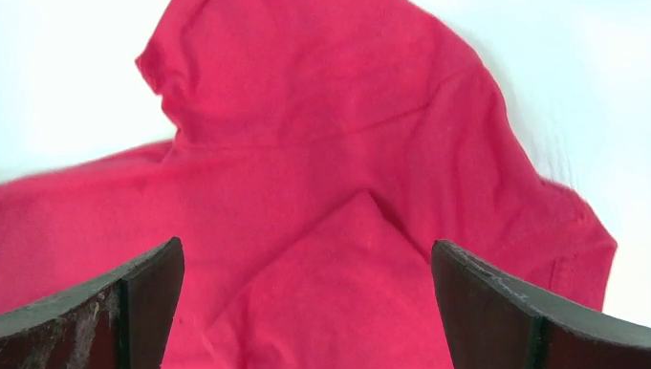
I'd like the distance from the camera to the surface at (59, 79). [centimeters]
32.1

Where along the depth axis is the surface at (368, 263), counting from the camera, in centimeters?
26.8

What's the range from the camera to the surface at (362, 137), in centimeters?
26.9

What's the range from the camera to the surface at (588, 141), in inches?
9.5

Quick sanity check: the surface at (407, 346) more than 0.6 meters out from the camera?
No.

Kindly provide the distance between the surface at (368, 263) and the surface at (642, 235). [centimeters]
15.7

